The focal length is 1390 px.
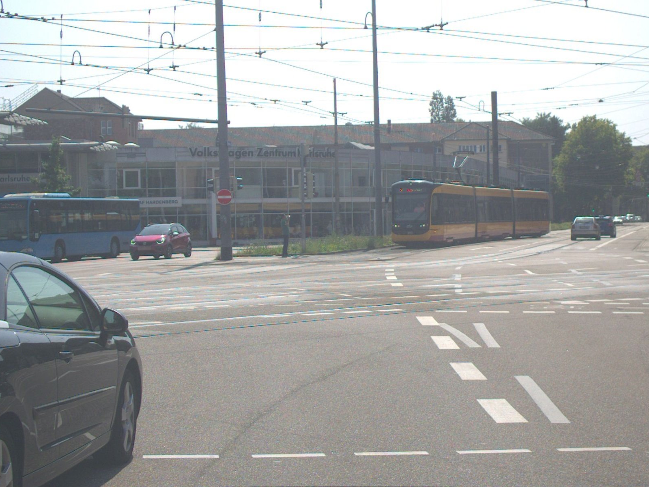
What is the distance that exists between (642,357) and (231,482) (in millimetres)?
8529

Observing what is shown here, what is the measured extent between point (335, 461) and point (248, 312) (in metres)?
13.3

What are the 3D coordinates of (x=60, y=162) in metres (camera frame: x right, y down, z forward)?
(-15.08, -4.59, 79.41)

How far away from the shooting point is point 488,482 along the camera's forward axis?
27.9 feet

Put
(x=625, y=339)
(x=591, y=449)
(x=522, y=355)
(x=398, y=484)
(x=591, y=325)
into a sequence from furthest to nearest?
1. (x=591, y=325)
2. (x=625, y=339)
3. (x=522, y=355)
4. (x=591, y=449)
5. (x=398, y=484)

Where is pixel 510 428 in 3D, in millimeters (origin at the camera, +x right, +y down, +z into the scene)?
(1422, 1402, 10590)

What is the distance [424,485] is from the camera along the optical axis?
329 inches

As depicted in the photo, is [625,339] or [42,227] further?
[42,227]

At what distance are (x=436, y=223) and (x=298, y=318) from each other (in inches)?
1914

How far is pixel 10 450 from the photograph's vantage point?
6.45m

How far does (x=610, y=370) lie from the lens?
1464 cm

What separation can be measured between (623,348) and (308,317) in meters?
5.77

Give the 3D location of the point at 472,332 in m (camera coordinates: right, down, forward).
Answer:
(1.99, 1.19, 18.65)

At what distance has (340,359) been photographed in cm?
1571

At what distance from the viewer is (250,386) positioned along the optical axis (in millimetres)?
13254

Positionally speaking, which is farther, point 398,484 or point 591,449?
point 591,449

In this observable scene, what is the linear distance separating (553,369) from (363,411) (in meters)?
3.83

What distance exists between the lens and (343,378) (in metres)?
13.8

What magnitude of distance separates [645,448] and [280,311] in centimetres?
1315

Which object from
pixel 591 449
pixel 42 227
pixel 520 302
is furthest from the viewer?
pixel 42 227

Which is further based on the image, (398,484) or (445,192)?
(445,192)

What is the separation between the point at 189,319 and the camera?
827 inches

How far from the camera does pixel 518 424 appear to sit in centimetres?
1096
